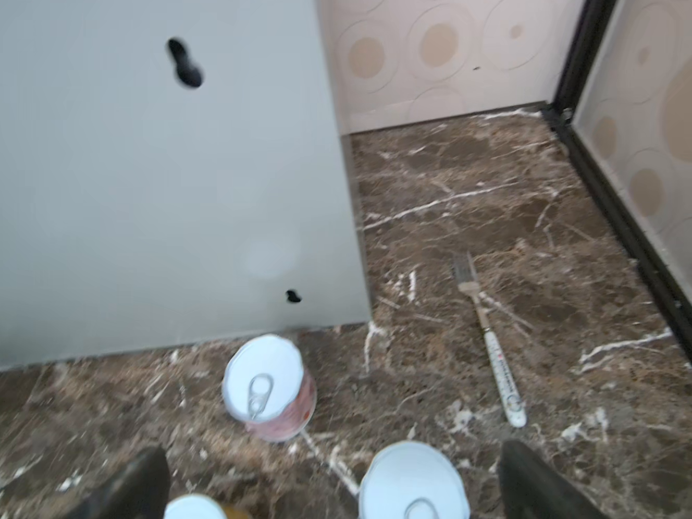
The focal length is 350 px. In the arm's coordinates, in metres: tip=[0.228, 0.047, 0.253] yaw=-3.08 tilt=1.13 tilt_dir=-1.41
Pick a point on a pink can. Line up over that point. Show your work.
Pink can: at (269, 386)
Going straight down, the gripper lands at: (385, 515)
Gap right in the picture ~ -0.094 m
Gap up in the picture ~ 0.091 m
Picture right, in the arm's axes = (cos(yaw), sin(yaw)) = (cos(-3.08), sin(-3.08)) = (-0.998, -0.062)
Picture up, in the arm's axes = (-sin(yaw), cos(yaw)) = (0.062, -0.998)
Move = gap right * picture right + gap up * picture up = -0.094 * (-0.998, -0.062) + 0.091 * (0.062, -0.998) = (0.099, -0.085) m
New position = tip + move = (0.228, 0.047) + (0.099, -0.085) = (0.327, -0.038) m
Distance to move = sqrt(0.099**2 + (-0.085)**2) = 0.130 m
Lined up before the move (within 0.02 m)? 0.130 >= 0.02, so no
